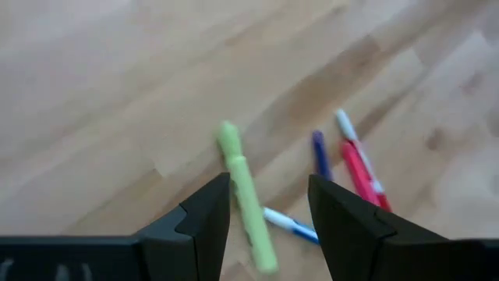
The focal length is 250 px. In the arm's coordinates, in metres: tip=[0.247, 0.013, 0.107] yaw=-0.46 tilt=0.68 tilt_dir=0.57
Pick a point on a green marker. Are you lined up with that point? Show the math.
Green marker: pixel (245, 196)
Where the gripper would land if lowered straight down: (214, 193)
Gap right in the image ≈ 0.022 m
Gap up in the image ≈ -0.002 m
Image right, in the arm's axes = (cos(yaw), sin(yaw)) = (cos(-0.46), sin(-0.46)) = (0.896, -0.444)
Image up, in the arm's axes = (-sin(yaw), cos(yaw)) = (0.444, 0.896)
Move = gap right * image right + gap up * image up = 0.022 * (0.896, -0.444) + (-0.002) * (0.444, 0.896) = (0.019, -0.012) m
Target = tip + move = (0.247, 0.013) + (0.019, -0.012) = (0.266, 0.001) m
Distance to move = sqrt(0.019^2 + (-0.012)^2) = 0.022 m
Lined up (within 0.02 m)? 0.022 >= 0.02, so no
